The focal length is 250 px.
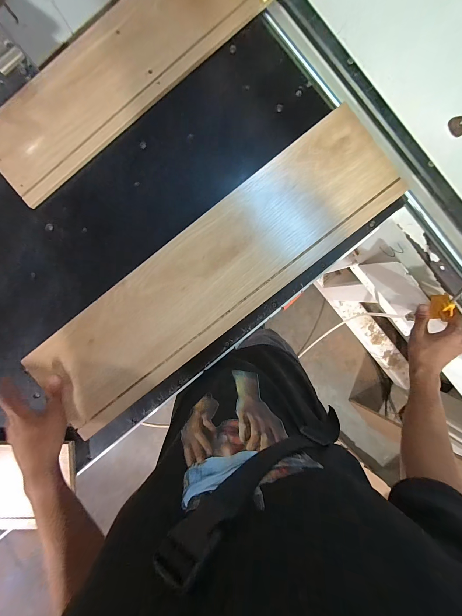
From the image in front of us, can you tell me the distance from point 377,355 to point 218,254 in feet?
3.774

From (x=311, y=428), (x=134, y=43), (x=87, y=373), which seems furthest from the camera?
(x=134, y=43)

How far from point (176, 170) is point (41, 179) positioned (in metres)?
0.263

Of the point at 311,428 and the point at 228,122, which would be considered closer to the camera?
the point at 311,428

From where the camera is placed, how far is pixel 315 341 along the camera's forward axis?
1.370 meters

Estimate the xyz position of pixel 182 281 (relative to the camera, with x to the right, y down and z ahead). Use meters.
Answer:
(-0.081, -0.044, 0.413)

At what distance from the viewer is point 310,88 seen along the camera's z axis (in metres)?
0.477

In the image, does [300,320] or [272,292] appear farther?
[300,320]

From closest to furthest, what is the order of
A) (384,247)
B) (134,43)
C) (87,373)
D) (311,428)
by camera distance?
(311,428)
(87,373)
(134,43)
(384,247)

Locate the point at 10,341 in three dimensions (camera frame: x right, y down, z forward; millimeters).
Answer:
(-437, 67, 492)

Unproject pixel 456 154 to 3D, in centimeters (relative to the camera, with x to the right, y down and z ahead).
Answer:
(30.3, -20.6, 33.3)

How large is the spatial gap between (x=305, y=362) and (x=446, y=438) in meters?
1.042

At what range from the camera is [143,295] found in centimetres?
41.2

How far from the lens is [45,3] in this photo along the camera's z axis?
0.582 metres

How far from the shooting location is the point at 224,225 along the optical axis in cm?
40.9

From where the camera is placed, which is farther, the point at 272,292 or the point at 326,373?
the point at 326,373

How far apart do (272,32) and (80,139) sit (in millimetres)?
421

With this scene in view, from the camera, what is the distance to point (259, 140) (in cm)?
49.2

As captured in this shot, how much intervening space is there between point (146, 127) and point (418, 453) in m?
0.759

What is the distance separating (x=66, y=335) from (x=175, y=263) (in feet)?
0.724

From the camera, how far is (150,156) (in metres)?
0.497

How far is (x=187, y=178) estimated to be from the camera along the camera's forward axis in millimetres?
502

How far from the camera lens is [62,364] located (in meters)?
0.418
